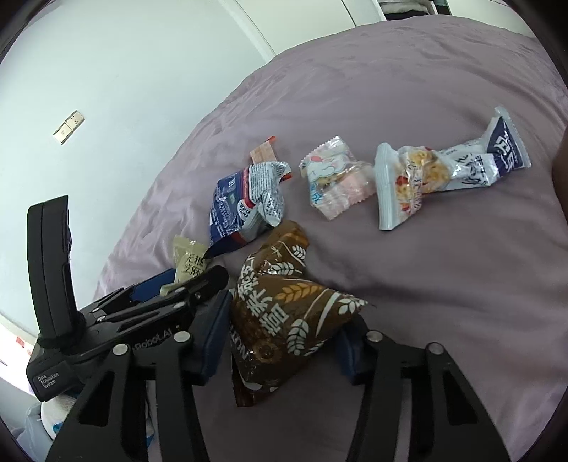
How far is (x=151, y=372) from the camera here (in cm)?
6.0

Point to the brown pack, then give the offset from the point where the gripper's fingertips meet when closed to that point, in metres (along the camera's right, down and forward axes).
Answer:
[284,313], offset (0.001, -0.006, -0.045)

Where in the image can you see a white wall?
(124,71)

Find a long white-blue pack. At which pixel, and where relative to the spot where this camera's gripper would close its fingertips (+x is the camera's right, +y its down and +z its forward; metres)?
[447, 171], offset (0.093, -0.074, -0.039)

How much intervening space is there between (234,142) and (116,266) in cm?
28.4

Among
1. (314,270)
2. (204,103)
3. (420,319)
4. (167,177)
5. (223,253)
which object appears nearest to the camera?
(420,319)

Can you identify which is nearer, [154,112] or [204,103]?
[154,112]

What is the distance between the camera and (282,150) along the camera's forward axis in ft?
0.681

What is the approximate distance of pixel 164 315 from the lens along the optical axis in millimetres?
100

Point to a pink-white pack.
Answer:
(336,181)

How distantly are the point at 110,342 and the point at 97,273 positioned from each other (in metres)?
1.124

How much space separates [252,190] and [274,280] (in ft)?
0.262

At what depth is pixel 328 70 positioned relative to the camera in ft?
0.966

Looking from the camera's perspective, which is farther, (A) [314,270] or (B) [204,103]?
(B) [204,103]

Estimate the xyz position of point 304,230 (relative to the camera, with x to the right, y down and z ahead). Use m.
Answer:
(0.016, -0.005, 0.140)

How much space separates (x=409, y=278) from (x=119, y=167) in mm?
1212

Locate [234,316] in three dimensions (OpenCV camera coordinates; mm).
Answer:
(-22, 39, 102)

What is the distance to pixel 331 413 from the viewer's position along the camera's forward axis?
0.076 m

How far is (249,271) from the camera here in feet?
0.348

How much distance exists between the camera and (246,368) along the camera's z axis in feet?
0.295

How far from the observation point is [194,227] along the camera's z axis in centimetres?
21.9
